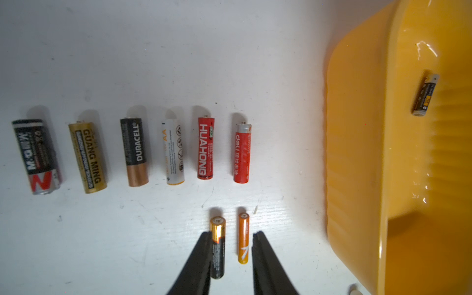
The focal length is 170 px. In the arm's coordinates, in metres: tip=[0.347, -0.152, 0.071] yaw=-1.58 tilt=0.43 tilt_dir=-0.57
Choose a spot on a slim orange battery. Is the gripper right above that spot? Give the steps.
Slim orange battery: pixel (243, 239)
Going straight down, the gripper lands at: (219, 197)
Error right in the picture ≈ 0.020 m
Error up in the picture ≈ -0.036 m
Picture right, in the arm's axes = (cos(yaw), sin(yaw)) = (cos(-1.58), sin(-1.58)) = (-0.009, -1.000)
Picture up, in the arm's axes = (-sin(yaw), cos(yaw)) = (1.000, -0.009)
Move = error right · picture right + error up · picture up = 0.020 · (-0.009, -1.000) + (-0.036) · (1.000, -0.009) = (-0.036, -0.020) m
Goal = tip + move = (0.347, -0.152) + (-0.036, -0.020) = (0.311, -0.172) m
Length of the move = √((-0.036)² + (-0.020)²) = 0.041 m
Lined up (within 0.02 m)? 0.041 ≥ 0.02, so no
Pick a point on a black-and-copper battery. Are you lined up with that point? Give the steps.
Black-and-copper battery: pixel (217, 222)
Going straight down, the gripper lands at: (219, 197)
Error right in the picture ≈ -0.003 m
Error up in the picture ≈ -0.017 m
Picture right, in the arm's axes = (cos(yaw), sin(yaw)) = (cos(-1.58), sin(-1.58)) = (-0.009, -1.000)
Picture up, in the arm's axes = (-sin(yaw), cos(yaw)) = (1.000, -0.009)
Move = error right · picture right + error up · picture up = -0.003 · (-0.009, -1.000) + (-0.017) · (1.000, -0.009) = (-0.017, 0.003) m
Goal = tip + move = (0.347, -0.152) + (-0.017, 0.003) = (0.330, -0.149) m
Length of the move = √((-0.017)² + 0.003²) = 0.017 m
Lined up (within 0.02 m)? 0.017 < 0.02, so yes
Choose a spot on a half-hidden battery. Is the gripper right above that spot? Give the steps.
Half-hidden battery: pixel (87, 154)
Going straight down, the gripper lands at: (219, 197)
Error right in the picture ≈ -0.093 m
Error up in the picture ≈ 0.043 m
Picture right, in the arm's axes = (cos(yaw), sin(yaw)) = (cos(-1.58), sin(-1.58)) = (-0.009, -1.000)
Picture up, in the arm's axes = (-sin(yaw), cos(yaw)) = (1.000, -0.009)
Move = error right · picture right + error up · picture up = -0.093 · (-0.009, -1.000) + 0.043 · (1.000, -0.009) = (0.044, 0.093) m
Goal = tip + move = (0.347, -0.152) + (0.044, 0.093) = (0.391, -0.059) m
Length of the move = √(0.044² + 0.093²) = 0.103 m
Lined up (within 0.02 m)? 0.103 ≥ 0.02, so no
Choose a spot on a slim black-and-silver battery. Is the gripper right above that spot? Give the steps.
Slim black-and-silver battery: pixel (420, 109)
Going straight down, the gripper lands at: (219, 197)
Error right in the picture ≈ 0.214 m
Error up in the picture ≈ 0.076 m
Picture right, in the arm's axes = (cos(yaw), sin(yaw)) = (cos(-1.58), sin(-1.58)) = (-0.009, -1.000)
Picture up, in the arm's axes = (-sin(yaw), cos(yaw)) = (1.000, -0.009)
Move = error right · picture right + error up · picture up = 0.214 · (-0.009, -1.000) + 0.076 · (1.000, -0.009) = (0.074, -0.215) m
Goal = tip + move = (0.347, -0.152) + (0.074, -0.215) = (0.421, -0.367) m
Length of the move = √(0.074² + (-0.215)²) = 0.227 m
Lined up (within 0.02 m)? 0.227 ≥ 0.02, so no
